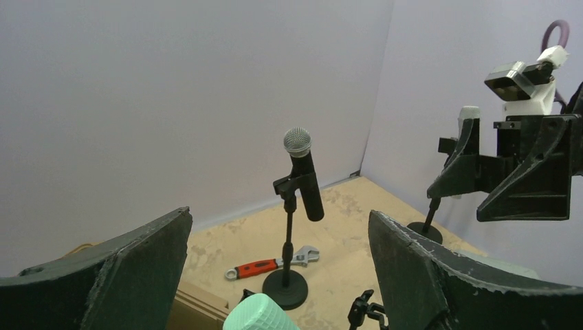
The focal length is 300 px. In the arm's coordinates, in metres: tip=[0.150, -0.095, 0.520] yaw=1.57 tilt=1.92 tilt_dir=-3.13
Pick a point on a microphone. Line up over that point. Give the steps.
Microphone: pixel (296, 139)
Going straight down, the gripper lands at: (277, 316)
Error right in the picture ~ 0.018 m
Error up in the picture ~ 0.363 m
Picture right, in the arm's axes = (cos(yaw), sin(yaw)) = (cos(1.57), sin(1.57)) = (0.001, 1.000)
Picture up, in the arm's axes = (-sin(yaw), cos(yaw)) = (-1.000, 0.001)
Move = error right * picture right + error up * picture up = 0.018 * (0.001, 1.000) + 0.363 * (-1.000, 0.001) = (-0.363, 0.018) m
Goal = tip + move = (0.150, -0.095) + (-0.363, 0.018) = (-0.213, -0.077) m
Length of the move = sqrt((-0.363)**2 + 0.018**2) = 0.363 m
Already lined up (within 0.02 m)? 0.363 >= 0.02, so no
